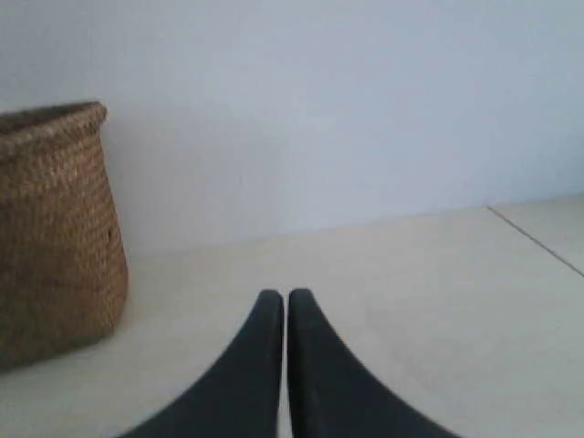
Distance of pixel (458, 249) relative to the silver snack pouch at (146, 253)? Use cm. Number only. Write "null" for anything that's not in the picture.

null

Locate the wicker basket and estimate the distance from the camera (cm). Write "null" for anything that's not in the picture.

(55, 229), 45.1 centimetres

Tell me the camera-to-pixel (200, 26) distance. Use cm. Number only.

56.4

